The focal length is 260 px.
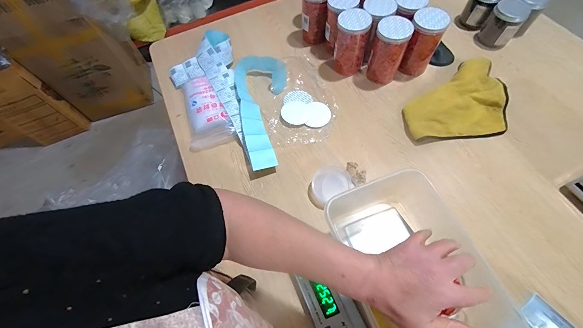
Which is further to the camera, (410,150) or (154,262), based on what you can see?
(410,150)

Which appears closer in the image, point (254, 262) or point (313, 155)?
point (254, 262)

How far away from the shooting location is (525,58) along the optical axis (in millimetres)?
736

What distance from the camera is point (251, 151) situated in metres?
0.629

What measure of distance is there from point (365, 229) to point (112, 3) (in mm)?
1561

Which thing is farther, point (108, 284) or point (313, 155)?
point (313, 155)

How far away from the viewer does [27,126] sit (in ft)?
5.446

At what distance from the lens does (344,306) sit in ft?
1.489

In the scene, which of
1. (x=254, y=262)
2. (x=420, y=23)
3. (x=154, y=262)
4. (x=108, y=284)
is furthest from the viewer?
(x=420, y=23)

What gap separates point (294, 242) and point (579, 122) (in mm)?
815

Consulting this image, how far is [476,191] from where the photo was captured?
1.938 feet

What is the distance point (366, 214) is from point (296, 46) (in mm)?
570

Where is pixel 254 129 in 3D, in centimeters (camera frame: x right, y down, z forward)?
(-9.7, -8.9, 66.9)

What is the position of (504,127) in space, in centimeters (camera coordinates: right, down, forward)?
(52.6, -9.0, 63.9)

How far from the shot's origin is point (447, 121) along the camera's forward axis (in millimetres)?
640

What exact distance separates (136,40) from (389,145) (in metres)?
1.893

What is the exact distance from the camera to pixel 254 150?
632mm

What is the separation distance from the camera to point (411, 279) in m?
0.285

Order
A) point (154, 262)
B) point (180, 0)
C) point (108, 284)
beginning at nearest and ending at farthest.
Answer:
point (108, 284) → point (154, 262) → point (180, 0)

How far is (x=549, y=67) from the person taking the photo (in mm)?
711

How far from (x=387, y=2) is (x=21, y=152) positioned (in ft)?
8.096

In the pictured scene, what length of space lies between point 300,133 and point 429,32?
1.305ft

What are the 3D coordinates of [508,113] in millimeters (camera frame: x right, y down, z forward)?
(572, -133, 683)
